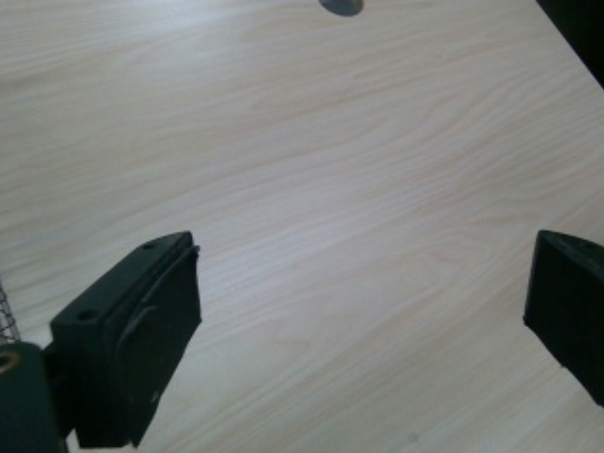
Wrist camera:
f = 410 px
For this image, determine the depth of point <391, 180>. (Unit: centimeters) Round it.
33 centimetres
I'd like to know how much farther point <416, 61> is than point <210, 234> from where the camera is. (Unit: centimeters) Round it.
10 centimetres
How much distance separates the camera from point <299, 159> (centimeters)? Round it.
32 centimetres
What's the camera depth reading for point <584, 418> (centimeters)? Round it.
30 centimetres
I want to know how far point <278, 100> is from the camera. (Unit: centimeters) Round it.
34 centimetres
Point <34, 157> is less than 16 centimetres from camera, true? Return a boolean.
False
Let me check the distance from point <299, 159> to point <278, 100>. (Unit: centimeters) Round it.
6 centimetres
